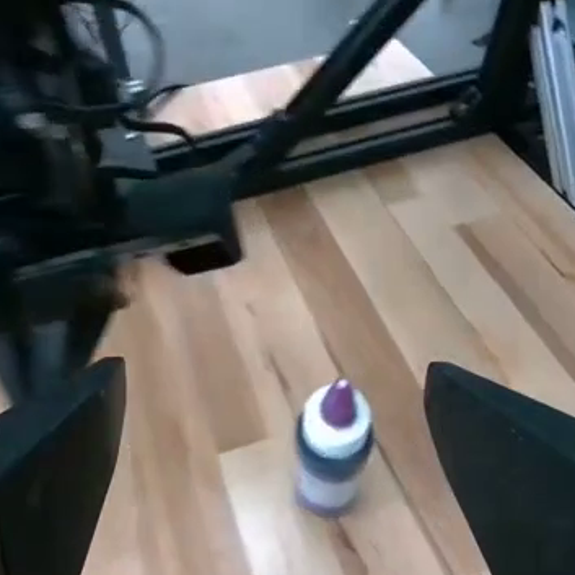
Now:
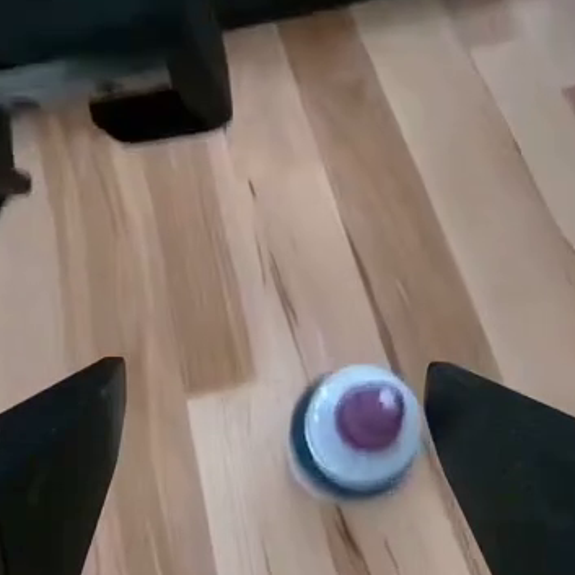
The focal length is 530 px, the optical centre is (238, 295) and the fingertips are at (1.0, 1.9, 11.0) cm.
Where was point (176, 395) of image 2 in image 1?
[210, 452]
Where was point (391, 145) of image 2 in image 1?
[343, 272]
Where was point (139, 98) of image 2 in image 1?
[196, 249]
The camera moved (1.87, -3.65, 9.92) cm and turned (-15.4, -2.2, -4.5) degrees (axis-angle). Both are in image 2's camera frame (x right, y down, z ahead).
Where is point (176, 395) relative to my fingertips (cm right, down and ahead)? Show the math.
Match in image 1: (210, 452)
Lens distortion: small
Corrected for the turn = (210, 452) rotated by (15.4, 2.2, 4.5) degrees = (225, 303)
Shift in y = 303 - 395 = -92 px
Pixels from centre = 303 - 295 = 8 px
Depth = (focal length * move down - pixels from centre * move ahead) / shift = (530 * (-3.65) - 8 * 9.92) / (-92) = (-1934.5 - 79.36) / (-92) = -2013.86 / (-92) = 21.9 cm
Right of the camera = (x - centre x) * depth / focal length = (176 - 238) * 21.9 / 530 = -2.6 cm
Down from the camera = (y - centre y) * depth / focal length = (395 - 295) * 21.9 / 530 = 4.1 cm
Offset = (right, down, depth) - fingertips = (-2.6, 4.1, 21.9) - (1.0, 1.9, 11.0) = (-3.6, 2.2, 10.9) cm
If I closed now, would that point be between the fingertips? no
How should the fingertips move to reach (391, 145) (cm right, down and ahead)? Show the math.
Match in image 1: (343, 272)
Lens distortion: small, but the parallax is too slight for a reliable depth
Estimated depth ≈ 26.7 cm
Right of the camera = (x - centre x) * depth / focal length = (391 - 238) * 26.7 / 530 = 7.7 cm
Down from the camera = (y - centre y) * depth / focal length = (145 - 295) * 26.7 / 530 = -7.6 cm
Offset = (right, down, depth) - fingertips = (7.7, -7.6, 26.7) - (1.0, 1.9, 11.0) = (6.7, -9.5, 15.7) cm
If I closed now, would that point be between the fingertips? no
